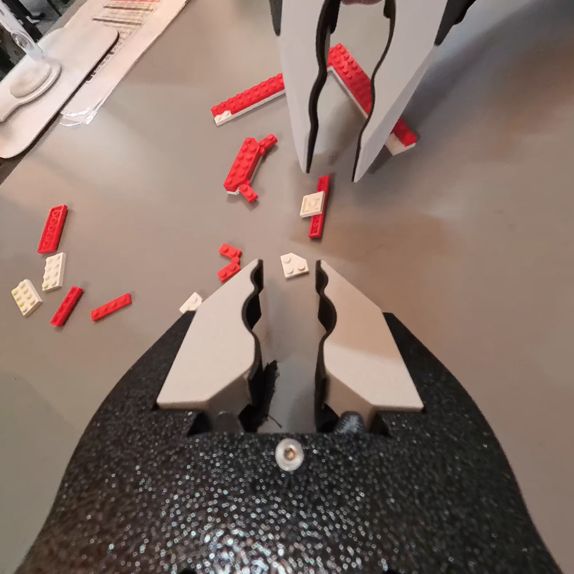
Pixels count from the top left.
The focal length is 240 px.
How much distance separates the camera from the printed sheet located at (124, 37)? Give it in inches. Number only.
12.5
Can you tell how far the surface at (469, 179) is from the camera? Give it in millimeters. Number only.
154
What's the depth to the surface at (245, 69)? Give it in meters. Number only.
0.241
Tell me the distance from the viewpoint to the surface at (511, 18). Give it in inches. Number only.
7.4
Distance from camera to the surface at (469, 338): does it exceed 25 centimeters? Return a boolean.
False
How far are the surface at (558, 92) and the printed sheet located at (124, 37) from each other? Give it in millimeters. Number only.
470
